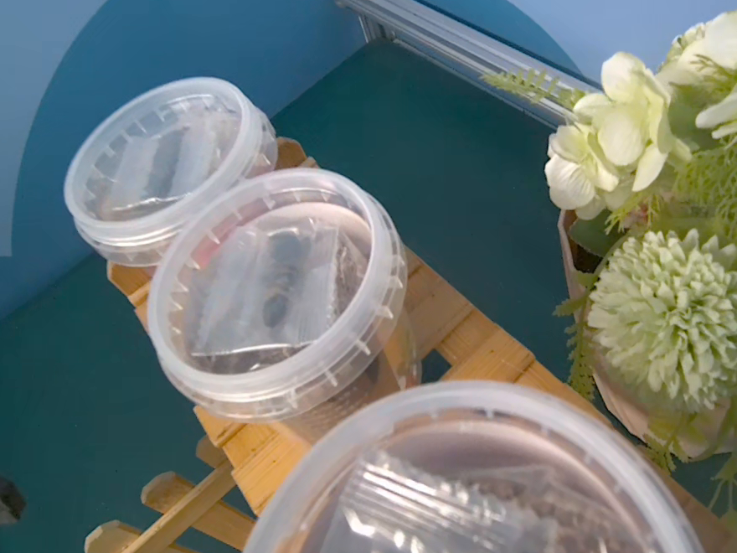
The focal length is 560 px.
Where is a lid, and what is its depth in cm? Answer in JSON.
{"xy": [172, 149], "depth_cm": 19.1}
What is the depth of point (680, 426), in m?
0.212
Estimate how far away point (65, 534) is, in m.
0.503
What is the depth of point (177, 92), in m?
0.201
